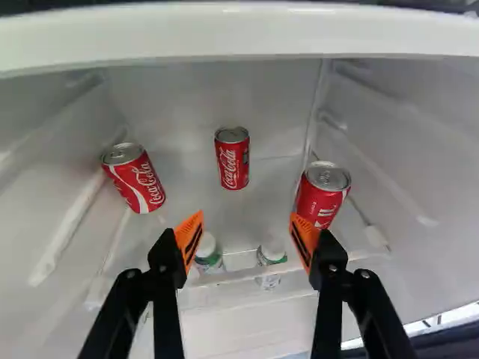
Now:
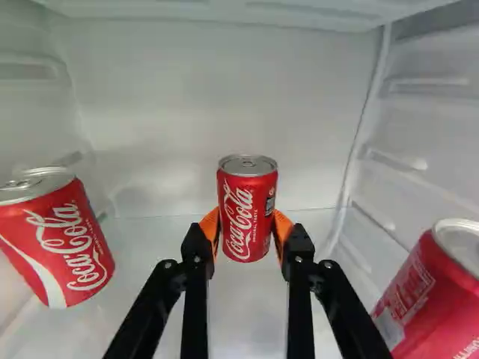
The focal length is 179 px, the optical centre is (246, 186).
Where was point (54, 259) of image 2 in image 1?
[143, 188]
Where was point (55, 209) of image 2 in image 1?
[141, 165]
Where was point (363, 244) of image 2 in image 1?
hidden
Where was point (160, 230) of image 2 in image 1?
[181, 176]
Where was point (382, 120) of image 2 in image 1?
[329, 91]
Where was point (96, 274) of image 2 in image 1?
[160, 196]
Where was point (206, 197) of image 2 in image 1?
[209, 152]
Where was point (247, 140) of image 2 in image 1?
[233, 111]
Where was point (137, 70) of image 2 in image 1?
[154, 69]
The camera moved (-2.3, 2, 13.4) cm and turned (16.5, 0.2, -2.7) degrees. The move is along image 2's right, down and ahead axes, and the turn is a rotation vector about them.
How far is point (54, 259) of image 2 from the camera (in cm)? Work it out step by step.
Same point in image 1: (143, 188)
Lens distortion: too large to triangulate
Depth ≈ 12.0 cm
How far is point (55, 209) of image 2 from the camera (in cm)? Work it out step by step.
Same point in image 1: (141, 165)
Lens distortion: too large to triangulate
Depth ≈ 11.3 cm
